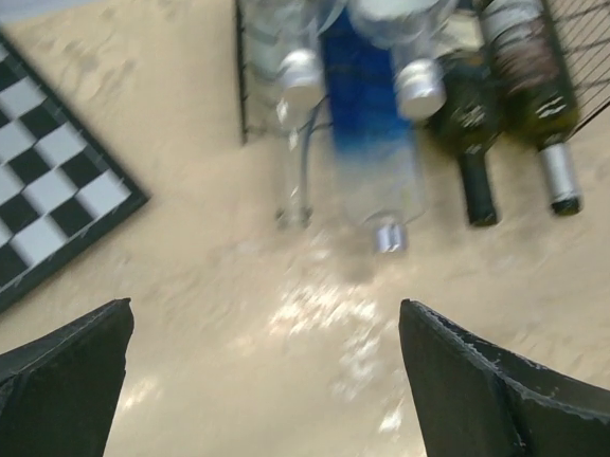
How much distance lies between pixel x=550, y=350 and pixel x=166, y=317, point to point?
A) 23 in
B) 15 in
B) 15 in
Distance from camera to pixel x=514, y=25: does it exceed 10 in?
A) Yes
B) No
A) Yes
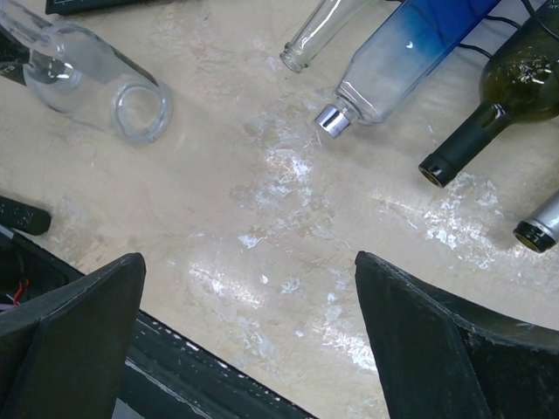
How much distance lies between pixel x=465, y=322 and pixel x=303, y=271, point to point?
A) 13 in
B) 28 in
A) 13 in
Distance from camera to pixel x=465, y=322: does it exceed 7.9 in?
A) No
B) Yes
A) No
